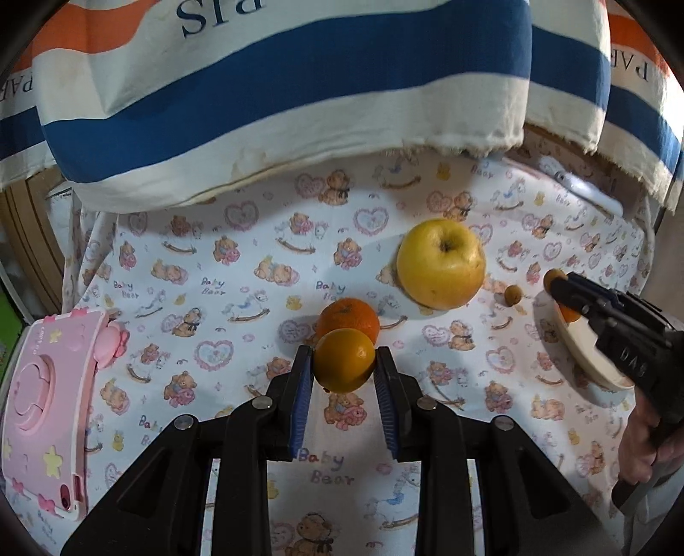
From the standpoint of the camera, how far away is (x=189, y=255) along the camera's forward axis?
256 millimetres

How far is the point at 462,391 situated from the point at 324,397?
0.372 feet

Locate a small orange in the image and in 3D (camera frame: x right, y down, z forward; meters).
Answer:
(344, 359), at (0.002, 0.030, 0.103)

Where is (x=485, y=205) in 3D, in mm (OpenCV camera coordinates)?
(158, -87, 245)

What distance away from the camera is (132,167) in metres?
0.138

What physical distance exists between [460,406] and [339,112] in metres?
0.235

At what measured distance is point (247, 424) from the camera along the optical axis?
0.207 ft

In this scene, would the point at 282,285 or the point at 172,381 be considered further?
the point at 282,285

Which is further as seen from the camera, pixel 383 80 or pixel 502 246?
pixel 502 246

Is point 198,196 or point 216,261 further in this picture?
point 216,261

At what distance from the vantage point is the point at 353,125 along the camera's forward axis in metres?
0.157

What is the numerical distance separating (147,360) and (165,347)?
0.076ft

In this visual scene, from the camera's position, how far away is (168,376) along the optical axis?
17.8cm

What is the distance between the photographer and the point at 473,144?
12.2cm

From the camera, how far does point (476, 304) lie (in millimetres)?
269

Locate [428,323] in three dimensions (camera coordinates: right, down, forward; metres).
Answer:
(0.086, 0.037, 0.244)

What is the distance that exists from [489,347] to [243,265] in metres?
0.270

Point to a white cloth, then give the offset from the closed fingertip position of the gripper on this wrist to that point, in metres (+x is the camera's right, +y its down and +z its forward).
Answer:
[240,274], offset (-0.110, -0.047, 0.143)

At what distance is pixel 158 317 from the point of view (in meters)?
0.233

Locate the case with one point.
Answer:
[47,402]

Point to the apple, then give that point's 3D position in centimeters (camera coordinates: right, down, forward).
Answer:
(440, 263), at (8.5, -1.8, 21.0)
